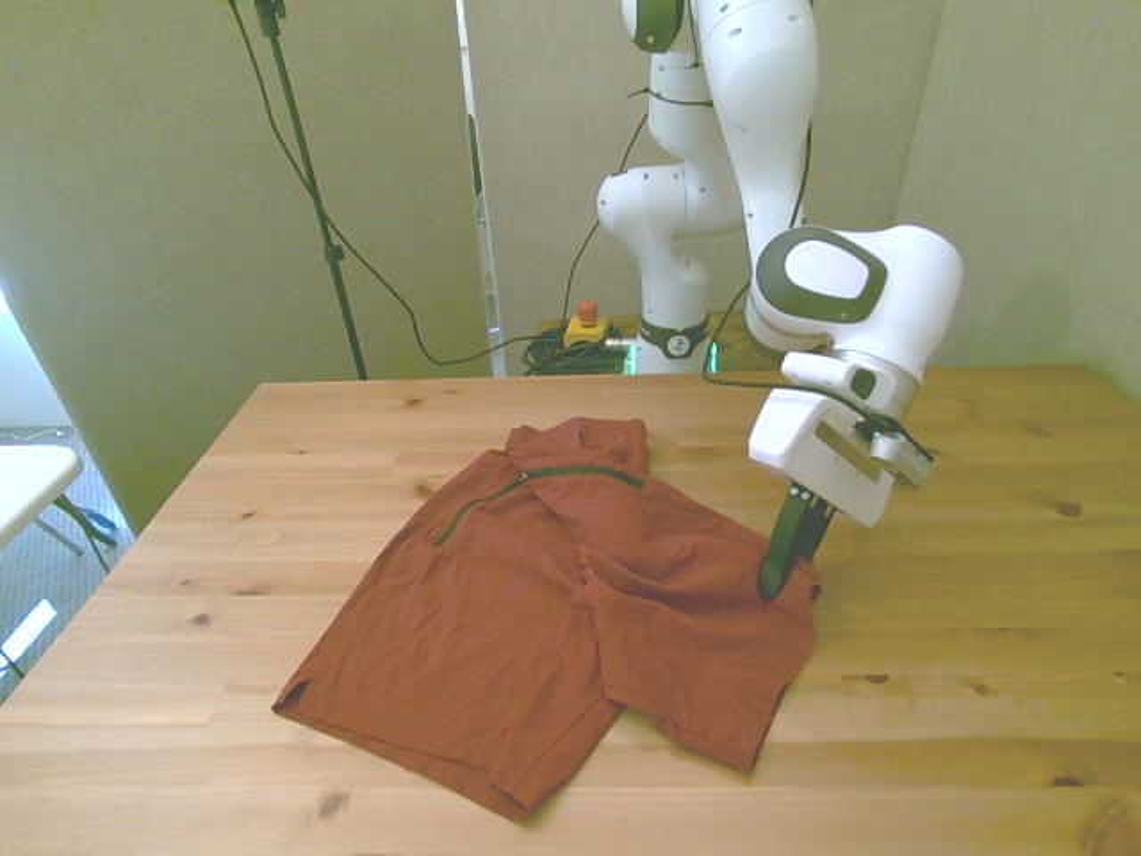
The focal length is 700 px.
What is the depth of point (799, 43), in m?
0.643
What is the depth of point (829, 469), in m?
0.600
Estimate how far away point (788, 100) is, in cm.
66.7
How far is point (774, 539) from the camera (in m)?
0.620
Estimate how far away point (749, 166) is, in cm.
72.9
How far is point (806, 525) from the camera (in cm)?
61.2
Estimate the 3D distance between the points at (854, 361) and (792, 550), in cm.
17.1
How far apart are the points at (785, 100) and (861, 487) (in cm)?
37.2
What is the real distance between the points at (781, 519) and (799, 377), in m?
0.128
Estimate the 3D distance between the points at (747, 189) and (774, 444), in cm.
32.6
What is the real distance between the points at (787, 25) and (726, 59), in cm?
5.8
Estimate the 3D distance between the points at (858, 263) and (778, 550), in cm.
25.6
